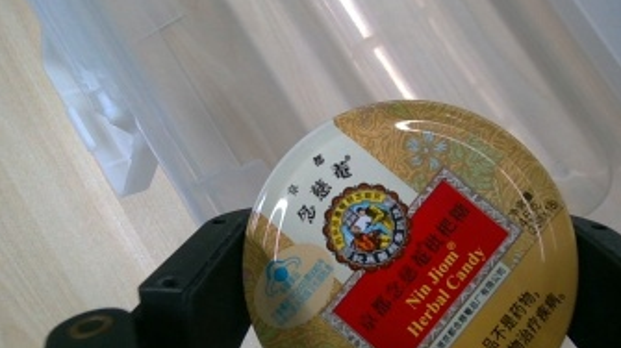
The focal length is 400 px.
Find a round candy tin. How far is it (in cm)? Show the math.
Position in the image: (412, 254)
Opposite edges: (245, 262), (575, 262)
Size in pixels = 575 − 245 = 330 px
Actual size ≈ 5.9 cm
Distance = focal length × actual size ÷ size in pixels = 400 × 5.9 ÷ 330 = 7.2 cm
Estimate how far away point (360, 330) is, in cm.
7.1
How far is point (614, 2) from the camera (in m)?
0.236
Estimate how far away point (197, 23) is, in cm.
22.4
